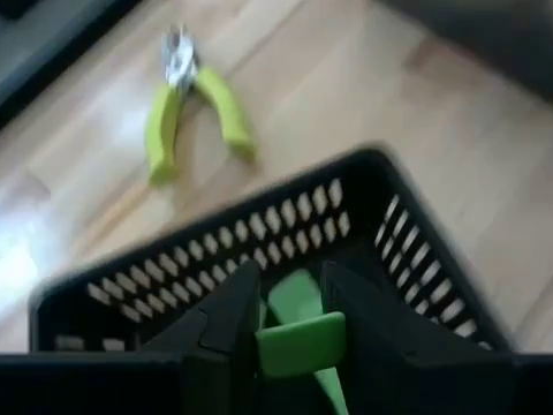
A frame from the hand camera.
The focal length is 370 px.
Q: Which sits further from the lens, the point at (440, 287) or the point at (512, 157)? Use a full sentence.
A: Between the point at (512, 157) and the point at (440, 287), the greater distance from the camera belongs to the point at (512, 157).
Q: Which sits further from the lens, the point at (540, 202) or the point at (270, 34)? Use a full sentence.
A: Between the point at (270, 34) and the point at (540, 202), the greater distance from the camera belongs to the point at (270, 34).
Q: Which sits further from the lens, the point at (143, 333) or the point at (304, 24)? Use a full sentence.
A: Between the point at (304, 24) and the point at (143, 333), the greater distance from the camera belongs to the point at (304, 24).
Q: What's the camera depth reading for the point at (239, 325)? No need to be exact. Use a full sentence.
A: Looking through the camera, the point at (239, 325) is about 3 inches away.
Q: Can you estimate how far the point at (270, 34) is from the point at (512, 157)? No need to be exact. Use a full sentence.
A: The segment joining the point at (512, 157) and the point at (270, 34) has a length of 7 inches.
